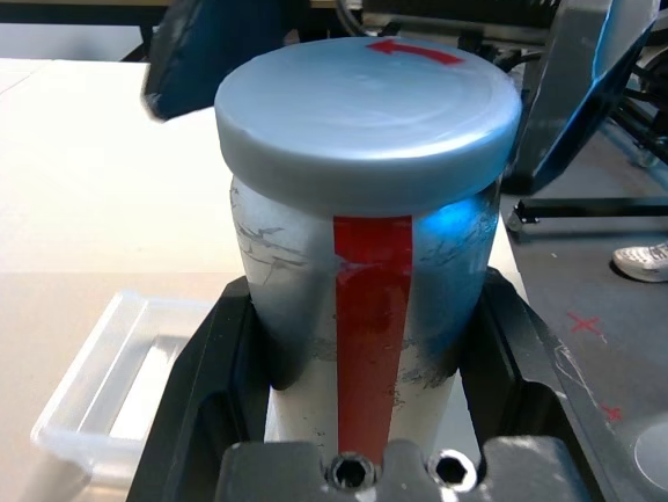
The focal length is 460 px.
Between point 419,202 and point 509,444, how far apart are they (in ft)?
0.120

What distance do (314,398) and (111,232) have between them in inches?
12.78

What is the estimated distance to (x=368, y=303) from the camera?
7.9 cm

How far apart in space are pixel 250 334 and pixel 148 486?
0.036 metres

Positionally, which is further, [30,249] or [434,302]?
[30,249]

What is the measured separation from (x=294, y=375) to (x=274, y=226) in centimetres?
4.0

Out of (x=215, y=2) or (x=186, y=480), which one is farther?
(x=215, y=2)

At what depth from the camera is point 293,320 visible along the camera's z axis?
0.088 meters

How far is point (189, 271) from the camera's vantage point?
339mm

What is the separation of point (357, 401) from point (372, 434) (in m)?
0.013

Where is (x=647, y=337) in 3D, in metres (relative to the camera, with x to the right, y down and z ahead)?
(0.831, 0.231, 1.206)

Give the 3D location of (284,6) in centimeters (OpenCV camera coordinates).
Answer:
(-1.5, -7.2, 13.5)

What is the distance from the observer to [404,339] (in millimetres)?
87

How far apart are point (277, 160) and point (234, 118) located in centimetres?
1.2

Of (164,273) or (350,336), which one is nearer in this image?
(350,336)

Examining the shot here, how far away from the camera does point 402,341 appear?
87mm

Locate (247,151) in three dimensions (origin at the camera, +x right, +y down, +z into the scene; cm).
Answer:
(-1.3, -1.5, 6.9)

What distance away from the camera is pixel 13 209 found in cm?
38.5

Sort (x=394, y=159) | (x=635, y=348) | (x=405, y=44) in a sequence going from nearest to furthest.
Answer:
(x=394, y=159) < (x=405, y=44) < (x=635, y=348)

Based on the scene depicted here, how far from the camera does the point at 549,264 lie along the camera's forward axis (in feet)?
4.633

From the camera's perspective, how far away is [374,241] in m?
0.072

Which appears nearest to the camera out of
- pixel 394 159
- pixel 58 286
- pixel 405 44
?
pixel 394 159

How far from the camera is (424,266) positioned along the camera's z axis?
0.252 ft
